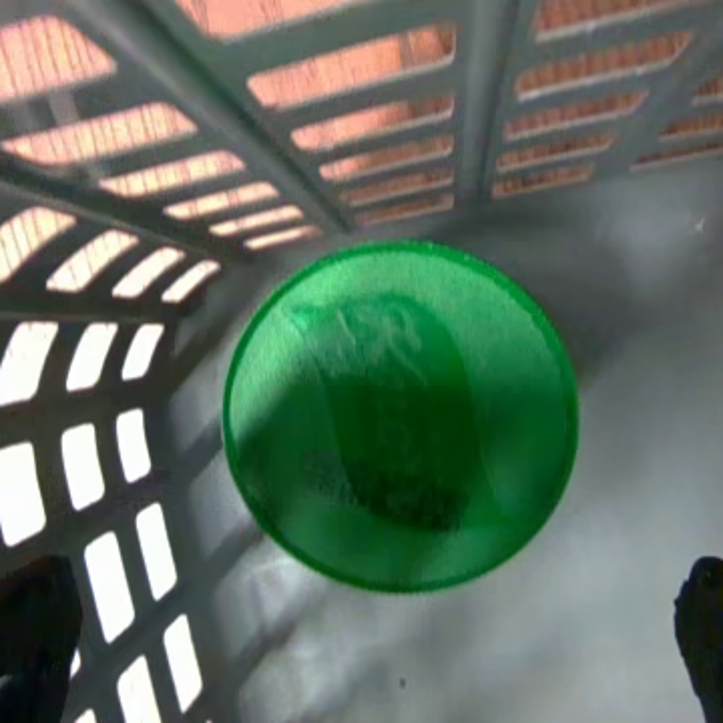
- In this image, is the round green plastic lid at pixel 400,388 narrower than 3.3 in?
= yes
